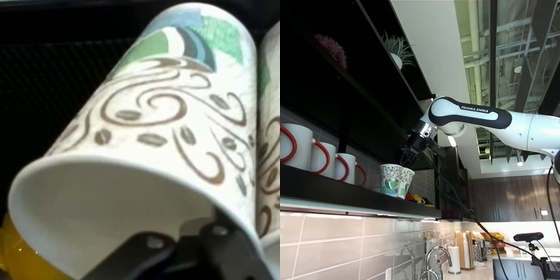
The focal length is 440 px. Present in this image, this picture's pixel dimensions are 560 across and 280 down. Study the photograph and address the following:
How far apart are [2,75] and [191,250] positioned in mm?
177

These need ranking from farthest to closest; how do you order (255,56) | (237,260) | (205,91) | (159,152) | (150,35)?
(255,56) → (150,35) → (205,91) → (159,152) → (237,260)

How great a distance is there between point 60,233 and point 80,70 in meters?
0.111

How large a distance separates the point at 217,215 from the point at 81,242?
0.062m

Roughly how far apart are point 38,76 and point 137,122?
0.137 meters

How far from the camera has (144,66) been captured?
161mm

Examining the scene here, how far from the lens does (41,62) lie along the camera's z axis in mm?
248

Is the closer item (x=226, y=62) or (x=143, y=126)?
(x=143, y=126)

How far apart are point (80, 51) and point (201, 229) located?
0.142 m

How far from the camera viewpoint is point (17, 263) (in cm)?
39.9

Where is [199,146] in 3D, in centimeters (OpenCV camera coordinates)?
(1.8, 0.2, 13.4)

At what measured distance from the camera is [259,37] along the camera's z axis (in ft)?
0.715

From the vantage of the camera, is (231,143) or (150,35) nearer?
(231,143)

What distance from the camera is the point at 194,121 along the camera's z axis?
0.140 m

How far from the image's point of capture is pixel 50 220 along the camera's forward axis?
163mm

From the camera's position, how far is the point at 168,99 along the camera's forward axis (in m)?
0.145

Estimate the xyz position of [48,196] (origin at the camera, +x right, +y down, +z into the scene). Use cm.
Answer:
(-3.1, 2.0, 15.8)

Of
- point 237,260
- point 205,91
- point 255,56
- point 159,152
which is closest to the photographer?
point 237,260

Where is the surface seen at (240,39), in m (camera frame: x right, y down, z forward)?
(0.045, -0.045, 0.196)

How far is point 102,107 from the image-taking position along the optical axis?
148mm

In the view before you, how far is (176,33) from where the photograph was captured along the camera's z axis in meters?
0.178
